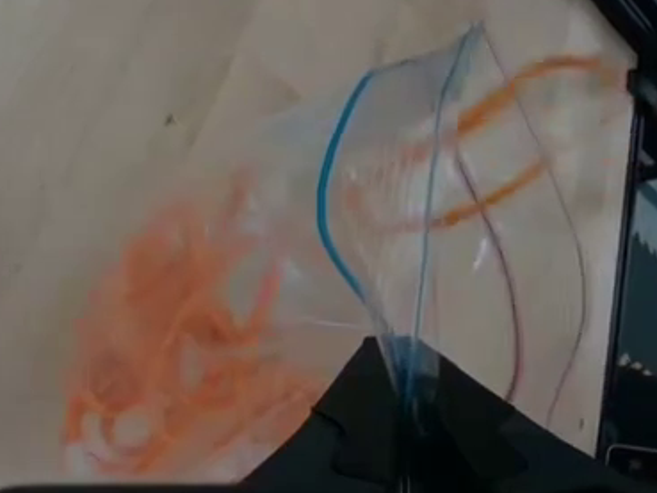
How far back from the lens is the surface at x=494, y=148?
42.8 centimeters
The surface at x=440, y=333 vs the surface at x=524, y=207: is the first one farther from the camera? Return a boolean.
false
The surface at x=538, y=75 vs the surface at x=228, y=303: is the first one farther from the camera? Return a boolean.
true
